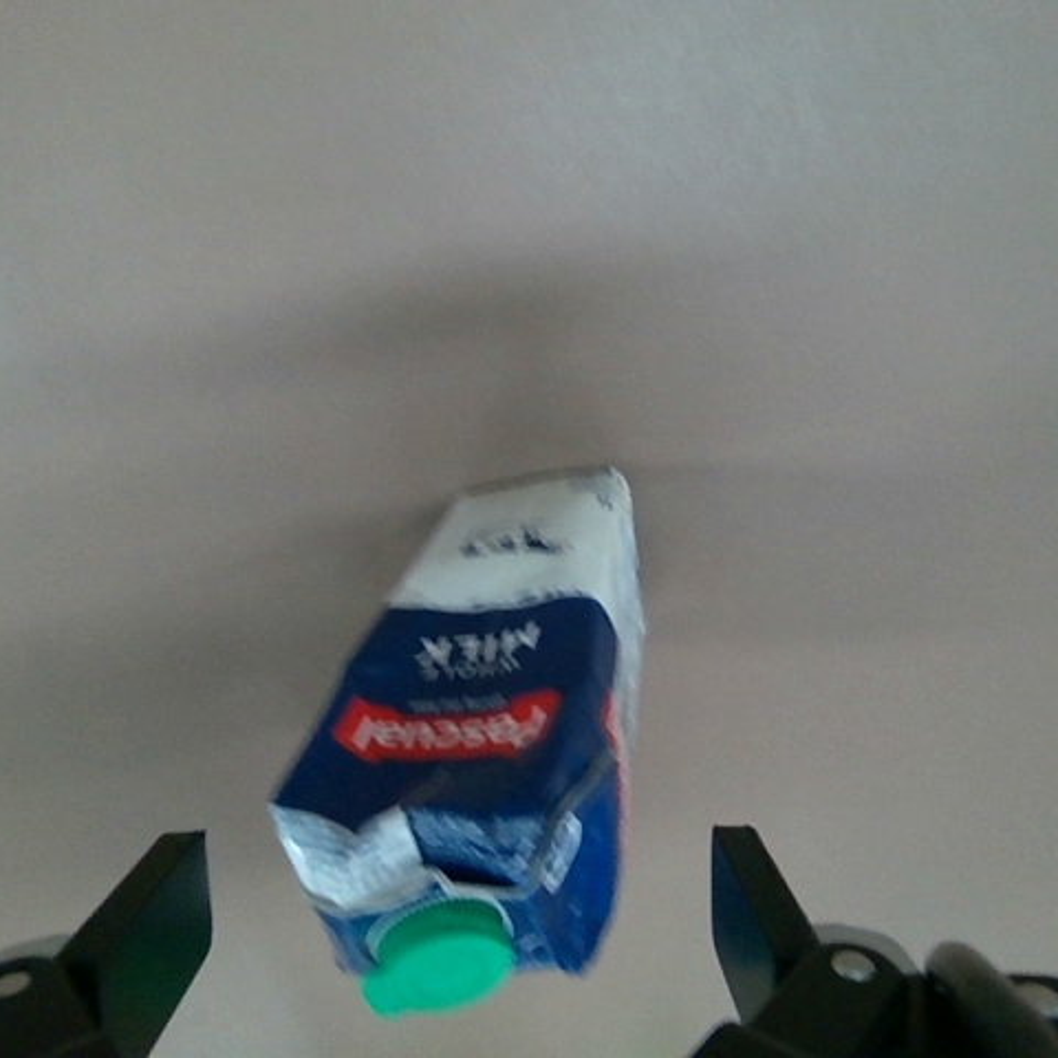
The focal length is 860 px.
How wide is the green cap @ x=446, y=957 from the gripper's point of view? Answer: approximately 3.5 cm
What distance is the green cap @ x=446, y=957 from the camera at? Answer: approximately 19.5 cm
